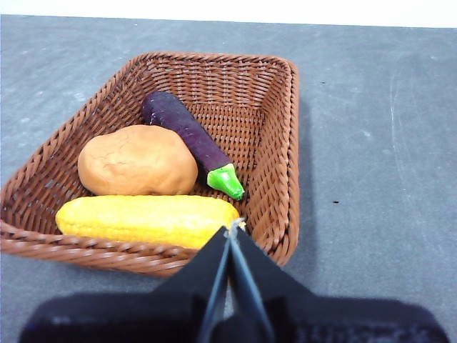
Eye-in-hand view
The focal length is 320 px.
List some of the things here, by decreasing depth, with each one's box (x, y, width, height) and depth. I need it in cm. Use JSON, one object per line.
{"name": "brown wicker basket", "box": [1, 52, 298, 225], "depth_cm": 39.0}
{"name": "purple eggplant", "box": [141, 91, 103, 109], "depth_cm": 31.2}
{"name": "yellow corn cob", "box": [56, 195, 183, 54], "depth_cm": 21.0}

